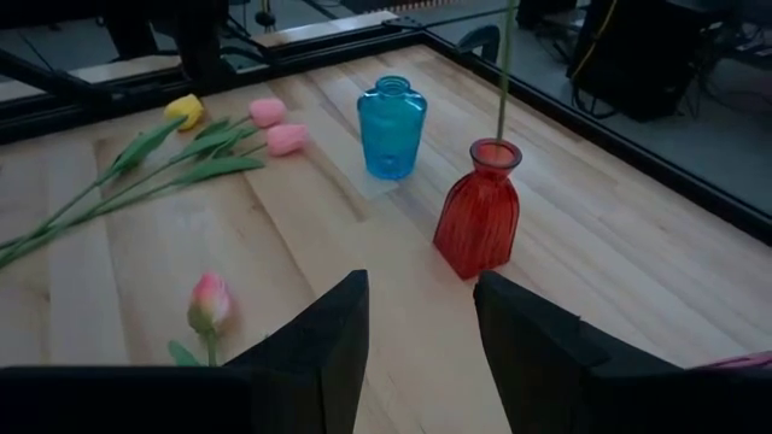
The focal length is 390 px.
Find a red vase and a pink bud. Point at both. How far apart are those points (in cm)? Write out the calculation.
Red vase: at (480, 211), depth ≈ 29.2 cm
Pink bud: at (285, 136), depth ≈ 44.1 cm
Gap in the image plane ≈ 20.5 cm
Depth gap = 44.1 - 29.2 = 14.9 cm
Total distance = sqrt(gap in the image plane^2 + depth gap^2) = sqrt(20.5^2 + 14.9^2) = 25.3 cm
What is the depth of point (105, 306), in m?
0.305
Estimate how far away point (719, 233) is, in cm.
38.0
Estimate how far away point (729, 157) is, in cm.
185.5
